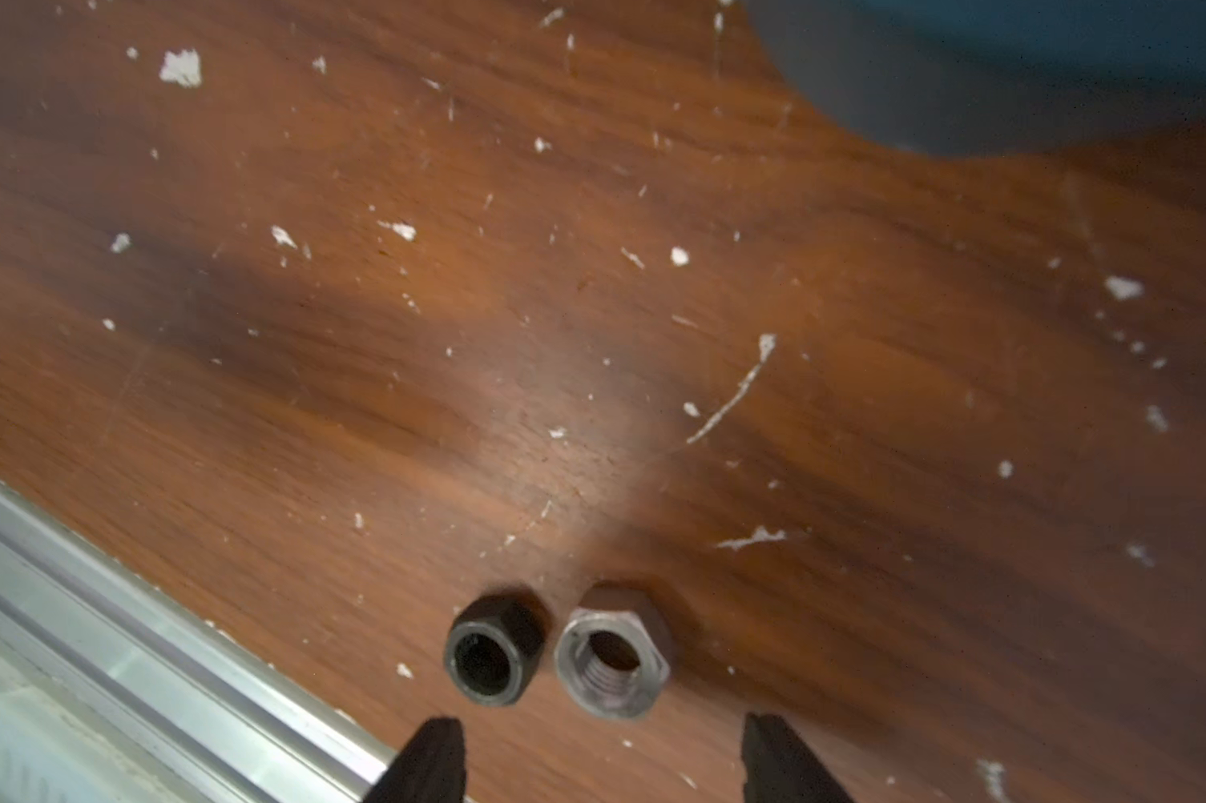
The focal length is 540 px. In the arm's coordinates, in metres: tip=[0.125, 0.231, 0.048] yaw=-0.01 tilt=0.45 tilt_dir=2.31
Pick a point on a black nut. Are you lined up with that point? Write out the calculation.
Black nut: at (494, 659)
Going straight down, the gripper lands at: (641, 679)
Offset right in the image ≈ -0.038 m
Offset up in the image ≈ -0.003 m
Image right, in the arm's axes = (cos(yaw), sin(yaw)) = (cos(-0.01), sin(-0.01)) = (1.000, -0.010)
Image up, in the arm's axes = (-sin(yaw), cos(yaw)) = (0.010, 1.000)
Move = offset right · image right + offset up · image up = -0.038 · (1.000, -0.010) + (-0.003) · (0.010, 1.000) = (-0.038, -0.003) m
Goal = tip + move = (0.125, 0.231) + (-0.038, -0.003) = (0.087, 0.228) m
Length of the move = √((-0.038)² + (-0.003)²) = 0.038 m
Lined up (within 0.02 m)? 0.038 ≥ 0.02, so no
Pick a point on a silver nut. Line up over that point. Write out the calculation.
Silver nut: at (609, 663)
Going straight down, the gripper lands at: (641, 679)
Offset right in the image ≈ -0.009 m
Offset up in the image ≈ -0.001 m
Image right, in the arm's axes = (cos(yaw), sin(yaw)) = (cos(-0.01), sin(-0.01)) = (1.000, -0.010)
Image up, in the arm's axes = (-sin(yaw), cos(yaw)) = (0.010, 1.000)
Move = offset right · image right + offset up · image up = -0.009 · (1.000, -0.010) + (-0.001) · (0.010, 1.000) = (-0.009, -0.001) m
Goal = tip + move = (0.125, 0.231) + (-0.009, -0.001) = (0.116, 0.230) m
Length of the move = √((-0.009)² + (-0.001)²) = 0.009 m
Lined up before the move (within 0.02 m)? 0.009 < 0.02, so yes
